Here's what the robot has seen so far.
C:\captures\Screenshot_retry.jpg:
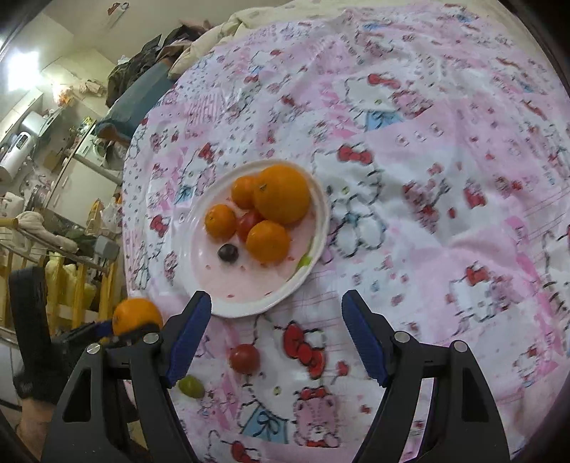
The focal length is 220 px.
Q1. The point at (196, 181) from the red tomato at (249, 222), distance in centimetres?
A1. 17 centimetres

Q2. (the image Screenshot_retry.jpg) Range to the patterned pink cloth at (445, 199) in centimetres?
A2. 16 centimetres

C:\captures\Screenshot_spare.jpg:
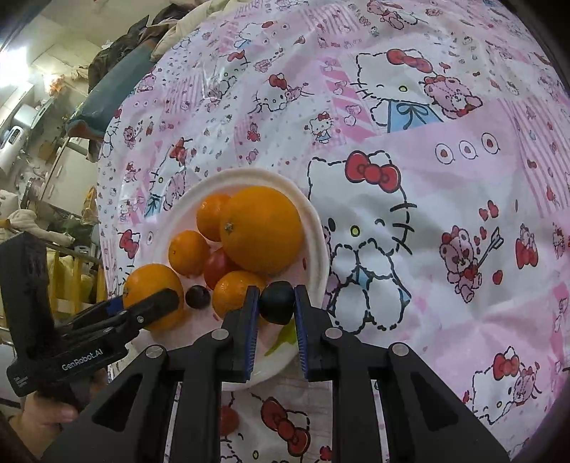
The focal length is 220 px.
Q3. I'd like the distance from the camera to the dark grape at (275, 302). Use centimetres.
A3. 11 centimetres

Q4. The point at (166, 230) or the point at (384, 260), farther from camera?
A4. The point at (166, 230)

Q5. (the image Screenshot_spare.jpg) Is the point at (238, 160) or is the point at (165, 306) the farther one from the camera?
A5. The point at (238, 160)

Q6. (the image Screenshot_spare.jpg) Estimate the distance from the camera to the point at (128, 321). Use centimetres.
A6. 12 centimetres

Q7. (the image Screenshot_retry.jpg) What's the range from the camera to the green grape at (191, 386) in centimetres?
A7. 20 centimetres

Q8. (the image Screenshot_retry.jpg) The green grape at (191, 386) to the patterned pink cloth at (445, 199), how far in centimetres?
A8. 34 centimetres

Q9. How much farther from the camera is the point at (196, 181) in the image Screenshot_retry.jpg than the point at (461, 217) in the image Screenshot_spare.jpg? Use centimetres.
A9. 24 centimetres

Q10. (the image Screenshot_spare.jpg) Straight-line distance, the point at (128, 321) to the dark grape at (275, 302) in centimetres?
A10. 10 centimetres

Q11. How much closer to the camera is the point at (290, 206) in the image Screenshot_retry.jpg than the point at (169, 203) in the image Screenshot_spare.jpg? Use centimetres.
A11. 4 centimetres

